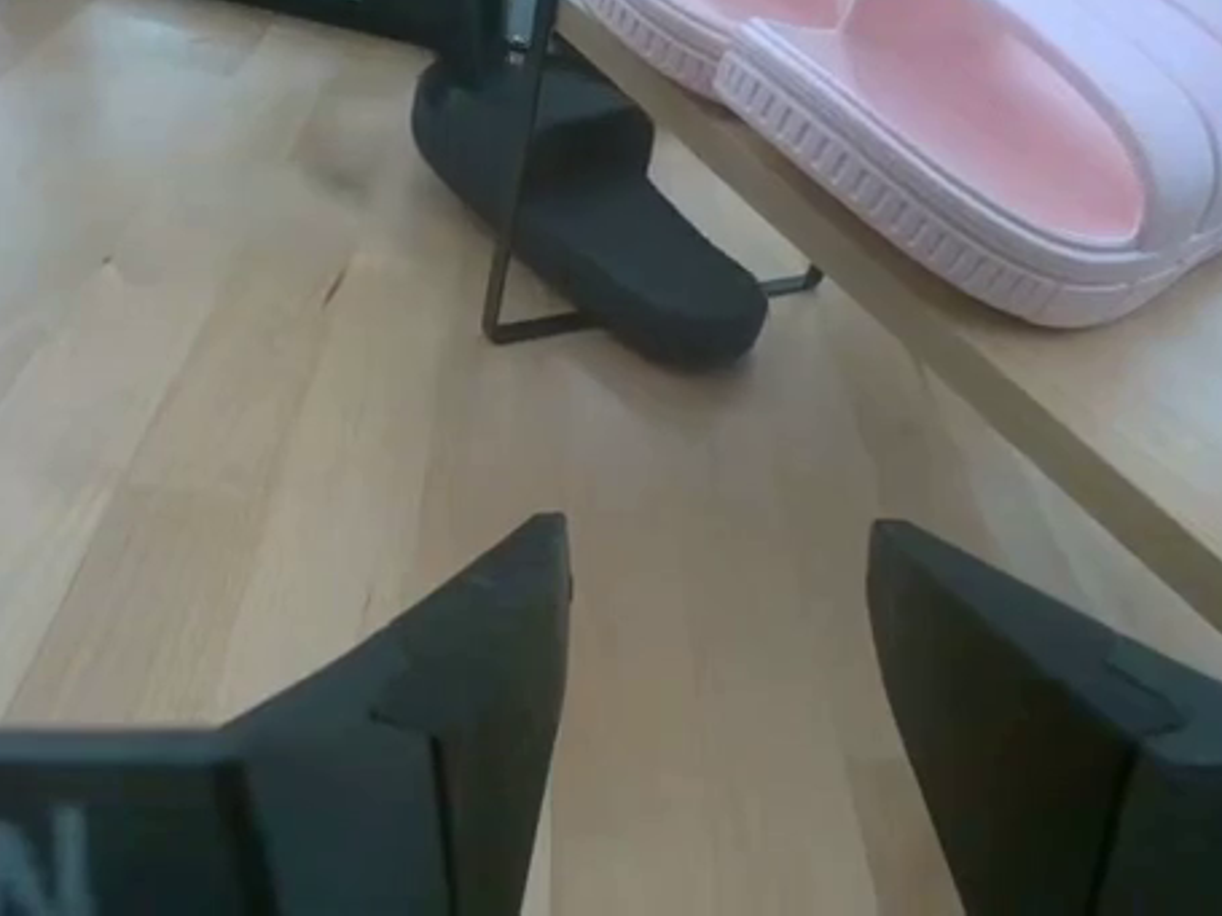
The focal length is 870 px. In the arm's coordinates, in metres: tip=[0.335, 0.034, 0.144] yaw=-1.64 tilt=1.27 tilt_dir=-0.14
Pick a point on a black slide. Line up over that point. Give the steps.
Black slide: pixel (605, 240)
Going straight down, the gripper lands: below the picture
Gap right in the picture ~ -0.002 m
Gap up in the picture ~ 0.297 m
Picture right, in the arm's axes = (cos(yaw), sin(yaw)) = (cos(-1.64), sin(-1.64)) = (-0.069, -0.998)
Picture up, in the arm's axes = (-sin(yaw), cos(yaw)) = (0.998, -0.069)
Move = gap right * picture right + gap up * picture up = -0.002 * (-0.069, -0.998) + 0.297 * (0.998, -0.069) = (0.297, -0.018) m
Goal = tip + move = (0.335, 0.034) + (0.297, -0.018) = (0.632, 0.016) m
Length of the move = sqrt(0.297**2 + (-0.018)**2) = 0.298 m
Lined up already (within 0.02 m)? 0.298 >= 0.02, so no
